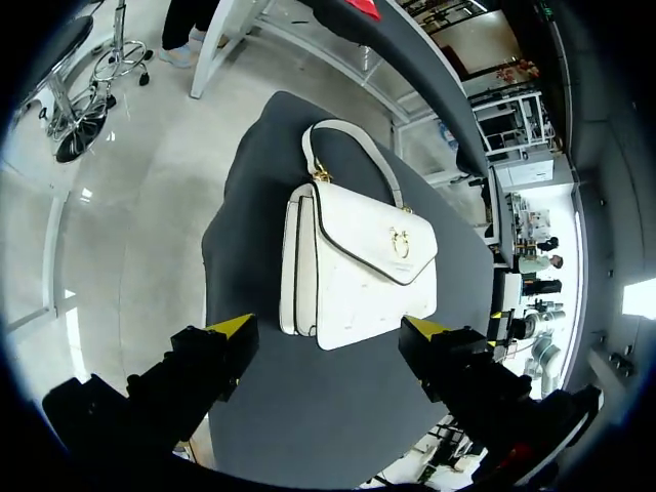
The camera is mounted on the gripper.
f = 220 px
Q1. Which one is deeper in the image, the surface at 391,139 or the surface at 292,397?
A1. The surface at 391,139

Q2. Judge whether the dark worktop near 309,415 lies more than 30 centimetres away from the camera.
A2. No

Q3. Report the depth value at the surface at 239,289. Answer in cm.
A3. 17.8 centimetres

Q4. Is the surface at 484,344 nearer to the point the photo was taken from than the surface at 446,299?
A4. Yes

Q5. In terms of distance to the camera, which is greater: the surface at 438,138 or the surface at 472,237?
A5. The surface at 438,138

